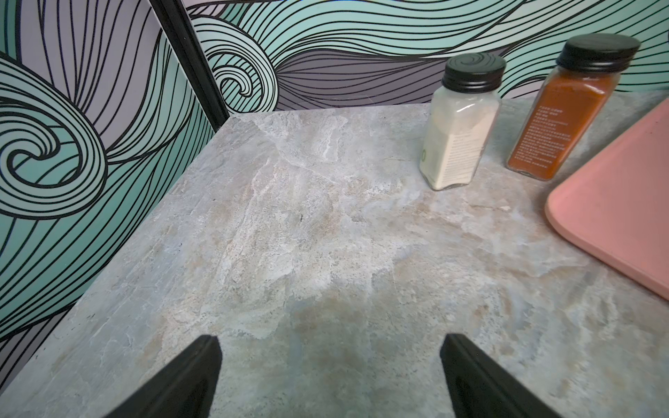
Input: What's the left-right separation from the fingertips to the orange spice jar located at (x=575, y=109)?
Output: right: 7.7 inches
Input: What's the left-right separation from the fingertips to the white spice jar located at (x=458, y=125)?
Output: right: 4.2 inches
Input: Let me know the depth of the orange spice jar located at (x=575, y=109).
Output: around 7.3 inches
Input: How far is it, along the gripper's heading, from the fingertips to the white spice jar located at (x=458, y=125)?
Output: around 5.5 inches
